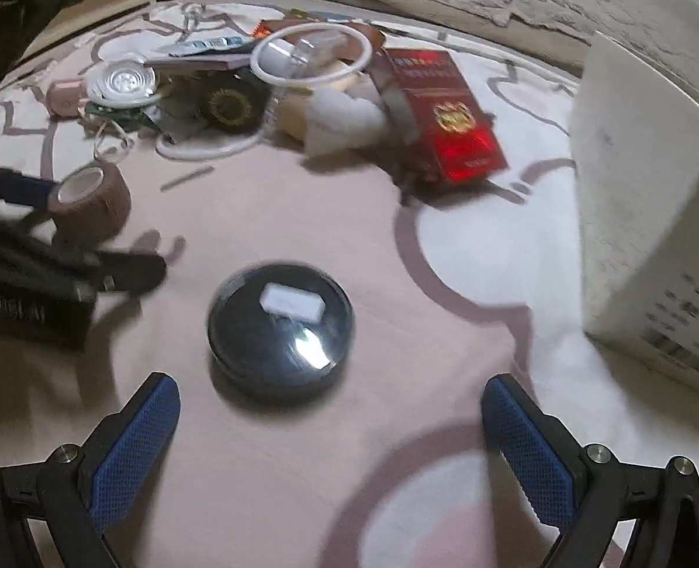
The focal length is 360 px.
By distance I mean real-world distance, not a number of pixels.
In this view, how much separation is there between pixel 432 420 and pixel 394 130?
150mm

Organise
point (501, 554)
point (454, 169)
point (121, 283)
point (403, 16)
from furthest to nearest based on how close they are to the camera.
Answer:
point (403, 16)
point (454, 169)
point (121, 283)
point (501, 554)

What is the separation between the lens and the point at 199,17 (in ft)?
1.34

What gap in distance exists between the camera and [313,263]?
0.15 m

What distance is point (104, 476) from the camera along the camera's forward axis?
5.7cm

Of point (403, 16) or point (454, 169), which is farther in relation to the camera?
point (403, 16)

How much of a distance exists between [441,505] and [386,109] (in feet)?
0.62

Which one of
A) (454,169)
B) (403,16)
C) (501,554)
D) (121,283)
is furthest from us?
(403,16)

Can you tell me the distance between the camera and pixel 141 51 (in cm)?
32.3

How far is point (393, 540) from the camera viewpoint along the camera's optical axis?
0.279 feet

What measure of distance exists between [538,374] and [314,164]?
0.518 ft

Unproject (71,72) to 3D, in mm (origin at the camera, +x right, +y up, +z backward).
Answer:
(-326, 248, -275)

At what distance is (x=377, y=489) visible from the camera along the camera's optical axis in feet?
0.31

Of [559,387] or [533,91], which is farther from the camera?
[533,91]

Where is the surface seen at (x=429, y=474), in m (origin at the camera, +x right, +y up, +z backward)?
(0.025, -0.059, -0.099)

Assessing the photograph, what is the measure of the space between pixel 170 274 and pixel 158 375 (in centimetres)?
5.5

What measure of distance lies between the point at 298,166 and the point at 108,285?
0.12m

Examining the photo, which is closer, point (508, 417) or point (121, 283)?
point (508, 417)

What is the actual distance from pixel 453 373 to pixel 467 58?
39.2 cm

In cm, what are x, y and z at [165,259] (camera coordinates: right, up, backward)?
(-8.1, 1.1, -14.5)

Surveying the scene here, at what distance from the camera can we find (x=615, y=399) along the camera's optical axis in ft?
0.39

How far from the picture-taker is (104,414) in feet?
0.32

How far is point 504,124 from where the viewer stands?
266 millimetres
